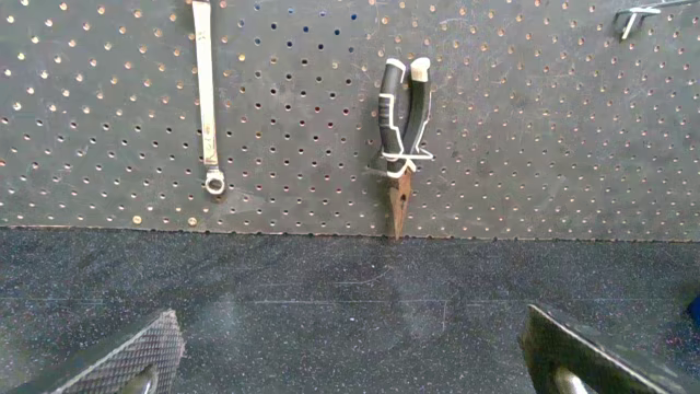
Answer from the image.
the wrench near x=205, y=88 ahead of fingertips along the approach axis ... 8.9 in
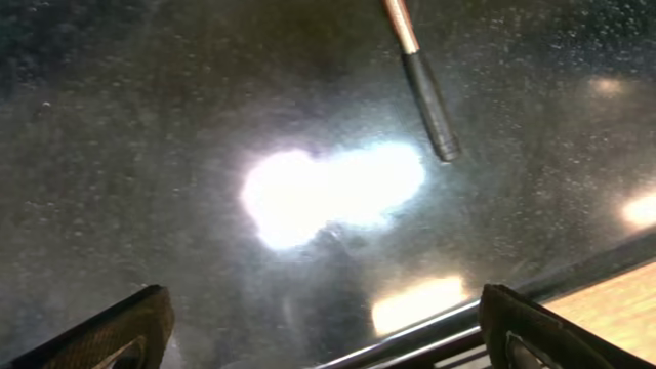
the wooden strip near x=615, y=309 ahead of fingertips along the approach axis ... 5.4 in
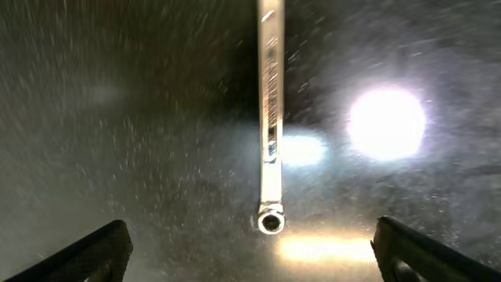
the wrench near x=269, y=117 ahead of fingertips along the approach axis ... 2.9 in
